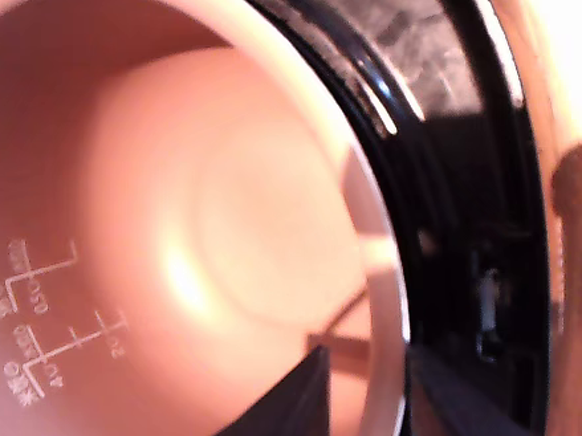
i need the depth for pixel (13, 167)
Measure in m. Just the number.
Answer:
0.205
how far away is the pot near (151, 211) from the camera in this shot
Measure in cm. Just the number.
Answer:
24.1
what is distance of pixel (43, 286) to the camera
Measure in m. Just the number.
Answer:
0.219
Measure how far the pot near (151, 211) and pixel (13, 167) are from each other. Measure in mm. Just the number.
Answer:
52
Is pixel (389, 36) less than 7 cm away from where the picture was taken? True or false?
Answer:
false
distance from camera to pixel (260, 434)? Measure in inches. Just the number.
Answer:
3.6
